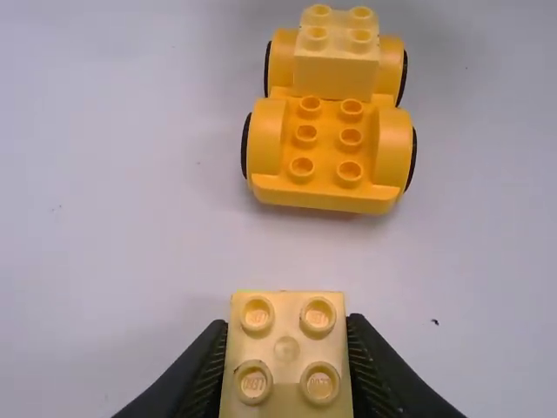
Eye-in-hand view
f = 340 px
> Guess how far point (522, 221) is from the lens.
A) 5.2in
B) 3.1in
A)
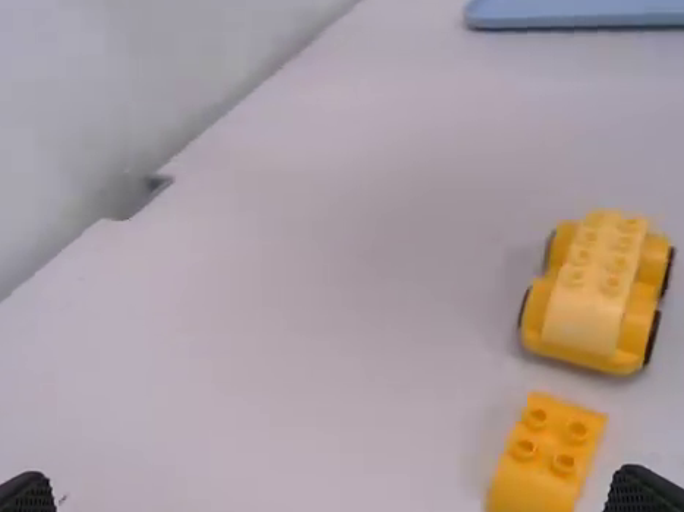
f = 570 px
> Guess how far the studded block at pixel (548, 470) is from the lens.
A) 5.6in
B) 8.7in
B)
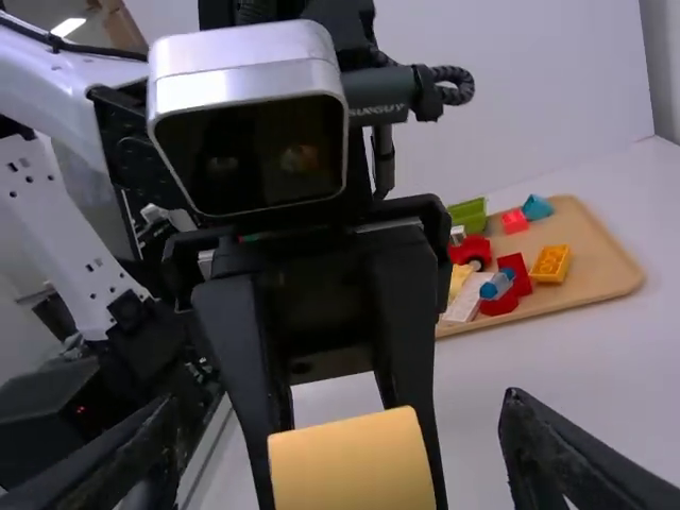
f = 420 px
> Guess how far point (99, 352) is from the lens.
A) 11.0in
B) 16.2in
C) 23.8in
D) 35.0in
B)
